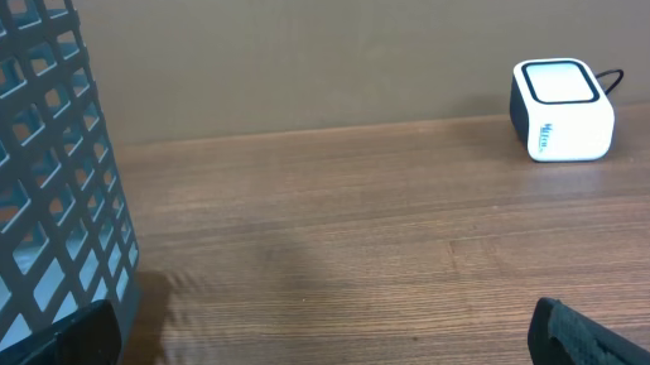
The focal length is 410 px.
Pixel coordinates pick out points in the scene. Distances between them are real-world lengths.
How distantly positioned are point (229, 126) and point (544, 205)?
45.1 centimetres

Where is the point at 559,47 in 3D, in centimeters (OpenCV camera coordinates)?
(32.9, -19.0, 56.6)

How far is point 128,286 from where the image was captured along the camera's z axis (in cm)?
31.1

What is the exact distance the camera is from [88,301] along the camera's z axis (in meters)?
0.238

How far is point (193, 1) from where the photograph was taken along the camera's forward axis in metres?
0.551

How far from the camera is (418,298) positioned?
1.056ft

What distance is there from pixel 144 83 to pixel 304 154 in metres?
0.272

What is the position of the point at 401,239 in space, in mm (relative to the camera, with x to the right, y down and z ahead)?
(72, 53, 386)

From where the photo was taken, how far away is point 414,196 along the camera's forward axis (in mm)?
444

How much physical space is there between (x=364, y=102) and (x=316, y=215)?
249 mm

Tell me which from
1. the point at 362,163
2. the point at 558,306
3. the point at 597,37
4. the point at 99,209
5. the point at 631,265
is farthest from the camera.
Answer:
the point at 597,37

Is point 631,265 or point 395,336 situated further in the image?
point 631,265

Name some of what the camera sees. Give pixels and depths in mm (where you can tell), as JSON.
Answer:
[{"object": "basket wall", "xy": [10, 163], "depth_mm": 176}, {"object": "thin cable", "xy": [610, 75]}, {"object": "scanner", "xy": [562, 110], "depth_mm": 450}]

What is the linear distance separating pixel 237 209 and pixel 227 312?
15.0 centimetres

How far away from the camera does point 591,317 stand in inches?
11.40

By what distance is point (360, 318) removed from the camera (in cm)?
31.1

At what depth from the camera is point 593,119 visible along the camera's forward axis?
0.442m

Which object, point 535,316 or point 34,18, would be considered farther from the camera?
point 34,18
